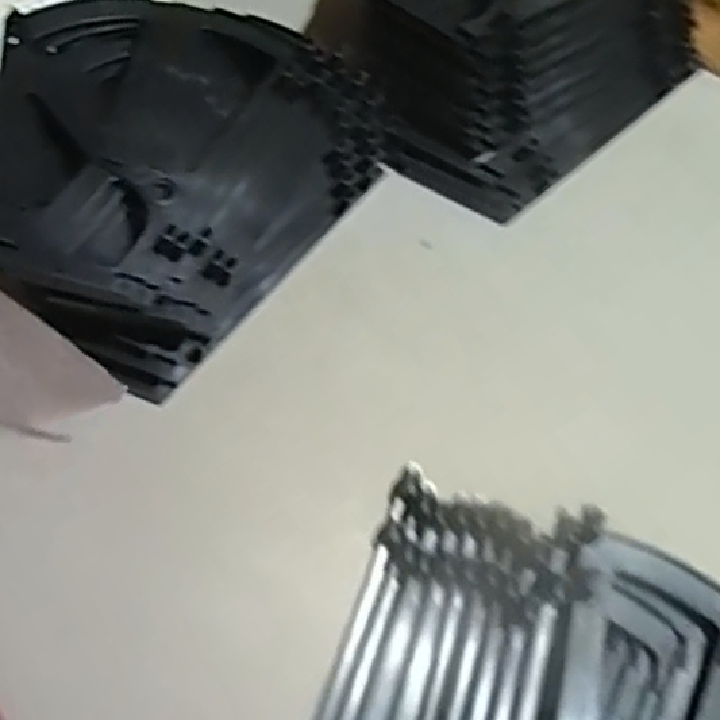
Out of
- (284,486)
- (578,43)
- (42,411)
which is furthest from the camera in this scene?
(578,43)

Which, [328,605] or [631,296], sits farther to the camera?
[631,296]

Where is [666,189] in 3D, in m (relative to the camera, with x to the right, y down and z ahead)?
(0.245, -0.143, 0.747)

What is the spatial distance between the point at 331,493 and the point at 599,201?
0.318m

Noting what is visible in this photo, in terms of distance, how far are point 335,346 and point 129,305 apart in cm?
17.4

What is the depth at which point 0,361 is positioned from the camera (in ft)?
1.521

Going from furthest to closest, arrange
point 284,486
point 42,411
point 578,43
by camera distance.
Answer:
1. point 578,43
2. point 284,486
3. point 42,411

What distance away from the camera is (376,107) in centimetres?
64.3

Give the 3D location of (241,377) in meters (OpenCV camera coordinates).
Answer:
(-0.085, 0.012, 0.603)

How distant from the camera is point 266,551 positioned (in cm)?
61.7

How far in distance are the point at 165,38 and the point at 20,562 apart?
38.4 centimetres

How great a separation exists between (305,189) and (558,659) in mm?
336

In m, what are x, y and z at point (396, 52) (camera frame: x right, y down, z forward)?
(0.027, -0.234, 0.640)

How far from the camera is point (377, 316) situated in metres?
0.657

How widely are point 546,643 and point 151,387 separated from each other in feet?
0.902

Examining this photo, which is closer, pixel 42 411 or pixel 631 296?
pixel 42 411

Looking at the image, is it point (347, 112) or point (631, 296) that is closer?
point (347, 112)

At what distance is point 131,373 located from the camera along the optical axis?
56.4cm

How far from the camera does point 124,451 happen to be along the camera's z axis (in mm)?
568

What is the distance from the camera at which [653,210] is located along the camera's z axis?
73.9cm

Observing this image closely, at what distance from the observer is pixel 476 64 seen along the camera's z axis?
63.7 centimetres

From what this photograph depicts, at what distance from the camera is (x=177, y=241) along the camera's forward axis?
51.9 cm

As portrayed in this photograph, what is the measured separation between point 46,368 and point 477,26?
1.343 feet
